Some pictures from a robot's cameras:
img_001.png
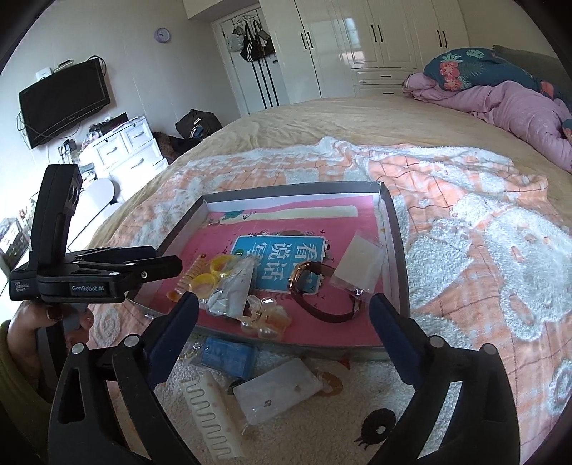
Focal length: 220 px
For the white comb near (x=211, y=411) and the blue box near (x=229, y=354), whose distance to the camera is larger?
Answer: the blue box
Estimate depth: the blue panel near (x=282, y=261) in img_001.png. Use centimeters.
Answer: 25.5 centimeters
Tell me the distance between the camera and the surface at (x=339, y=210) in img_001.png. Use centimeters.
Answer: 30.8 centimeters
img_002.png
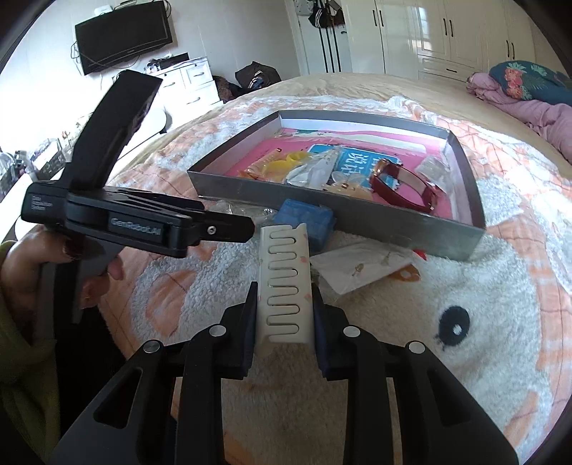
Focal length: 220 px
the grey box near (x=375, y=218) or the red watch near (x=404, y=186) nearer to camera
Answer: the grey box
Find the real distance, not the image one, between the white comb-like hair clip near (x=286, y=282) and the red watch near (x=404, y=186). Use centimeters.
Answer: 17.8 centimeters
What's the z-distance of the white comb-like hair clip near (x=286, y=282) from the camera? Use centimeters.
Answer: 11.1 centimeters
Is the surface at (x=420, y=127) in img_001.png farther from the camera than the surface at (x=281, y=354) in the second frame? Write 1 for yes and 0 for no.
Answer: 1
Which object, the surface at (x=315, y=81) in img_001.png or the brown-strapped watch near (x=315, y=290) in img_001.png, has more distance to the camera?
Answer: the surface at (x=315, y=81) in img_001.png
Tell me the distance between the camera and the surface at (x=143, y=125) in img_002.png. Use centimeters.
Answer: 101.9 centimeters
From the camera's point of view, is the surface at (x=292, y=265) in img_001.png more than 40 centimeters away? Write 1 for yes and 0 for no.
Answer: 0
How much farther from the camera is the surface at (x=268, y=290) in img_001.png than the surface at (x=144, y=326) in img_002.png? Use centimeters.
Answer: 8.1 centimeters
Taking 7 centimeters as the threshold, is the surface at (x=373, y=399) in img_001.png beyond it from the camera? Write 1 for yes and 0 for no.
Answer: 1
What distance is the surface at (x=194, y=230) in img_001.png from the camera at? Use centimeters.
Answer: 35.3 centimeters
